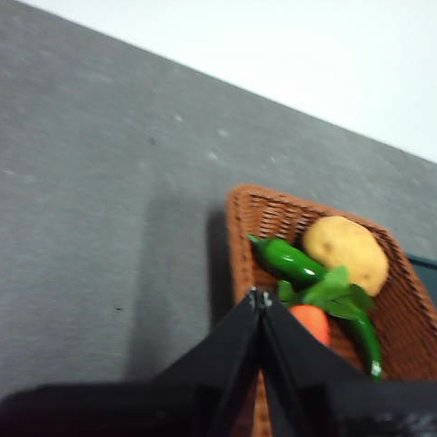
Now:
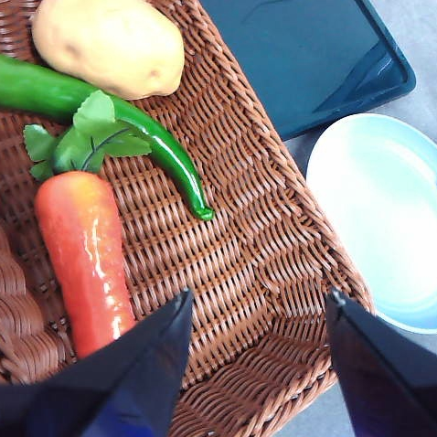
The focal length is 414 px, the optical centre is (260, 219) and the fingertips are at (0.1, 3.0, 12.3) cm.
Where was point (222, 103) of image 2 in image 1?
[409, 313]
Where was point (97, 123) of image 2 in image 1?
[336, 284]
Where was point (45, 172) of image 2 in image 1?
[290, 305]
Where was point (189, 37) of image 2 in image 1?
[391, 267]
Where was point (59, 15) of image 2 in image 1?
[328, 227]
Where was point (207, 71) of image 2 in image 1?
[401, 290]
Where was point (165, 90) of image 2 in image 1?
[368, 291]
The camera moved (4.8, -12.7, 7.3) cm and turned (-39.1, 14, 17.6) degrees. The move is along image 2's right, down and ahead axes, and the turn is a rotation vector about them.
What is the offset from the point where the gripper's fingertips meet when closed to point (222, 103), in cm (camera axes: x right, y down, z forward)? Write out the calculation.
Match in image 1: (409, 313)
Lens distortion: small
Without the rotation = (409, 313) rotated by (39.1, -14, -17.6) degrees = (286, -18)
Shift in y = -18 - 103 = -121 px
Pixels from centre = -18 - 219 = -237 px
Depth = (focal length * move down - pixels from centre * move ahead) / shift = (414 * (-12.7) - (-237) * 7.3) / (-121) = (-5257.8 - (-1730.1)) / (-121) = -3527.7 / (-121) = 29.2 cm
Right of the camera = (x - centre x) * depth / focal length = (222 - 260) * 29.2 / 414 = -2.7 cm
Down from the camera = (y - centre y) * depth / focal length = (103 - 219) * 29.2 / 414 = -8.2 cm
Offset = (right, down, depth) - fingertips = (-2.7, -8.2, 29.2) - (0.1, 3.0, 12.3) = (-2.8, -11.2, 16.9) cm
If I closed now, would that point be between the fingertips? no
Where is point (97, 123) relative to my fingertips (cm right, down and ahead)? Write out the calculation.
Match in image 1: (336, 284)
Lens distortion: small
Without the rotation = (336, 284) rotated by (39.1, -14, -17.6) degrees = (204, -31)
Shift in y = -31 - 123 = -154 px
Pixels from centre = -31 - 219 = -250 px
Depth = (focal length * move down - pixels from centre * move ahead) / shift = (414 * (-12.7) - (-250) * 7.3) / (-154) = (-5257.8 - (-1825)) / (-154) = -3432.8 / (-154) = 22.3 cm
Right of the camera = (x - centre x) * depth / focal length = (97 - 260) * 22.3 / 414 = -8.8 cm
Down from the camera = (y - centre y) * depth / focal length = (123 - 219) * 22.3 / 414 = -5.2 cm
Offset = (right, down, depth) - fingertips = (-8.8, -5.2, 22.3) - (0.1, 3.0, 12.3) = (-8.9, -8.2, 10.0) cm
If I closed now, would that point be between the fingertips? no
